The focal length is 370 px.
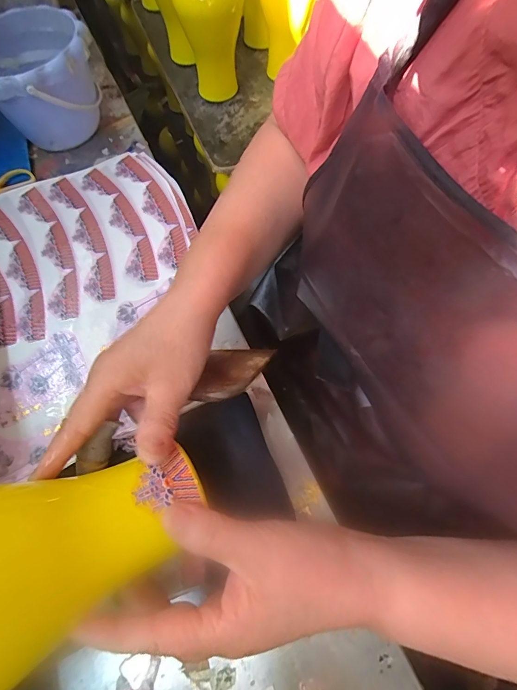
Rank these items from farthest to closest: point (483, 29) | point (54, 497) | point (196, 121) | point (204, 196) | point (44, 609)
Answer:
1. point (204, 196)
2. point (196, 121)
3. point (54, 497)
4. point (44, 609)
5. point (483, 29)

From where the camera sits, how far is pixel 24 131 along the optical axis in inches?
18.88

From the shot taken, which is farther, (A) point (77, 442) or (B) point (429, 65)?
(A) point (77, 442)

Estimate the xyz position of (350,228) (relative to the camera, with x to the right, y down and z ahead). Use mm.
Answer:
(53, -67, 216)

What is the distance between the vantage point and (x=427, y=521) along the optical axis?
1.019 ft

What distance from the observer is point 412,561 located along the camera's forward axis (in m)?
0.226

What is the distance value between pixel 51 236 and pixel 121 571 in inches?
15.51

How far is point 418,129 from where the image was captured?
0.190 meters

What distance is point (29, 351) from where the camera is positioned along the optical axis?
0.379m

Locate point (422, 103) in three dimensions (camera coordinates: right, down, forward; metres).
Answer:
(0.080, -0.118, 0.182)

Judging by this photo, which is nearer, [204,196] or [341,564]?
[341,564]

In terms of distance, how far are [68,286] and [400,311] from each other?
362 mm

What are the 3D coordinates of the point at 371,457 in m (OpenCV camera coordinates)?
(0.105, 0.105, 0.357)

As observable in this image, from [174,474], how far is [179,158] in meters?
1.201

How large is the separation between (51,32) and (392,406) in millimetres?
641

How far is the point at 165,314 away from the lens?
0.248 m

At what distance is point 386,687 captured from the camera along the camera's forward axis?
0.907 feet

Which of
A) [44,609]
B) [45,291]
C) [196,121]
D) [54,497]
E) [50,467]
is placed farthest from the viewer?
[196,121]

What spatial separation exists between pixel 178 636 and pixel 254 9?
0.911 metres

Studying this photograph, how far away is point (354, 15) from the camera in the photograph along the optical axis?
191 mm

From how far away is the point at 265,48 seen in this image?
2.413 ft

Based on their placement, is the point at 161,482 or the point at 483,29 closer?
the point at 483,29

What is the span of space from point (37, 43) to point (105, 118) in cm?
11.7
